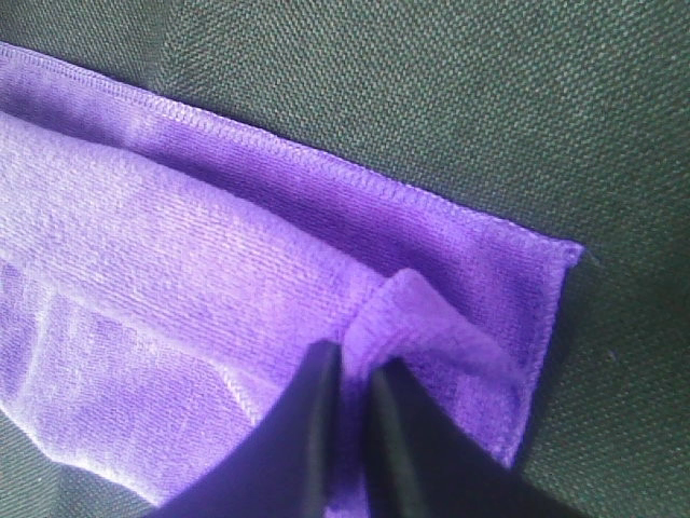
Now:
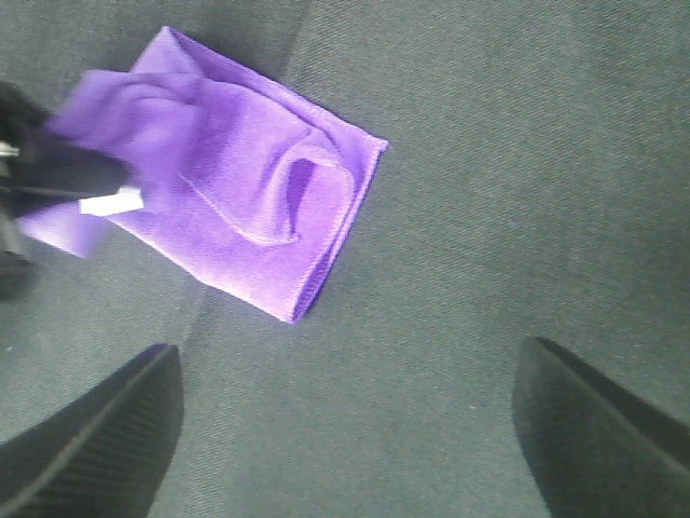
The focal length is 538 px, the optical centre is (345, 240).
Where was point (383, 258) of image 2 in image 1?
hidden
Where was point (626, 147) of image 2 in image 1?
out of view
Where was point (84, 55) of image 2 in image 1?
out of view
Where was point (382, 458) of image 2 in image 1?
out of view
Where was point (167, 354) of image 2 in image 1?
on the gripper
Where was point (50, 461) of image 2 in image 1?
on the gripper
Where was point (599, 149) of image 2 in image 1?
out of view
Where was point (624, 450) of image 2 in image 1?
on the gripper
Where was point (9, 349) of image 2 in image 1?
out of view
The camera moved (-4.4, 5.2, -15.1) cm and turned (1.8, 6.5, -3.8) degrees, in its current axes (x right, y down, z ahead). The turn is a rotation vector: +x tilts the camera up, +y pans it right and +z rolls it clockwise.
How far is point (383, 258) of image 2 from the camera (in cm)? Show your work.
Same point in image 1: hidden, so can't triangulate
Depth ≈ 33.0 cm
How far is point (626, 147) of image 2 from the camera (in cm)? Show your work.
Same point in image 1: out of view, so can't triangulate
Depth ≈ 29.6 cm
